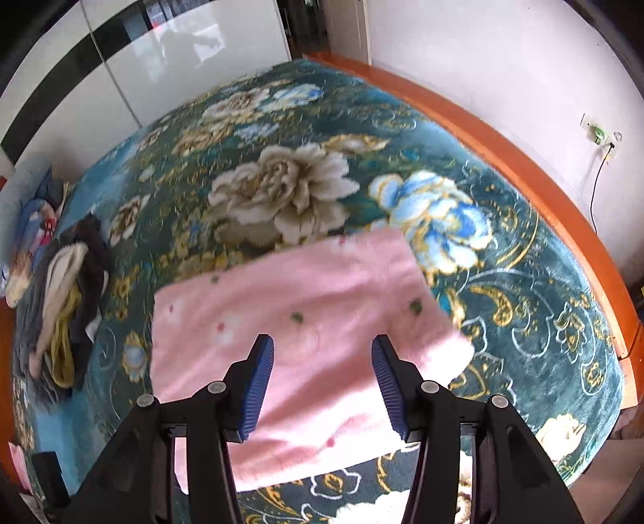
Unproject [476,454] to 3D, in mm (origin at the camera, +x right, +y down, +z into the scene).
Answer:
(53, 62, 56)

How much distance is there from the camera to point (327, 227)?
0.324 metres

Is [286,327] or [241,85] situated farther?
[241,85]

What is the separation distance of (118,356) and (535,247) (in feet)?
2.166

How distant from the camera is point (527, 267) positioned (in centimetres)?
25.0

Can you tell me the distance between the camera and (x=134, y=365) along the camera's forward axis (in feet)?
0.888

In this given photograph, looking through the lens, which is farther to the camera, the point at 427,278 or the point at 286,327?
the point at 427,278

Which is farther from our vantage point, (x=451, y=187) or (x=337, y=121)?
(x=337, y=121)

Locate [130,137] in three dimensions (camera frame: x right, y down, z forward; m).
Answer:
(-0.931, -0.660, 0.786)

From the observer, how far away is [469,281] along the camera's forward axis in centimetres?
25.8

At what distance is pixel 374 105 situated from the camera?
47.8 centimetres

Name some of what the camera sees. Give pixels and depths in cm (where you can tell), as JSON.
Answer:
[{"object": "white wardrobe", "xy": [121, 61]}, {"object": "pillow", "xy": [24, 234]}, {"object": "teal floral bed blanket", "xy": [282, 133], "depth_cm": 46.0}, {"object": "folded pink fleece garment", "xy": [306, 343], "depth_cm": 19.4}]

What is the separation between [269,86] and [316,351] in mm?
837

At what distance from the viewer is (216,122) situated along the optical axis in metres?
0.566

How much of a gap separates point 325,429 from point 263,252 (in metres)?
0.230

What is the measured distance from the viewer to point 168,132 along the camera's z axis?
0.642m

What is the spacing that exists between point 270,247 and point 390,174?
21.6 cm

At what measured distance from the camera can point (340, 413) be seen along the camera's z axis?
174 millimetres
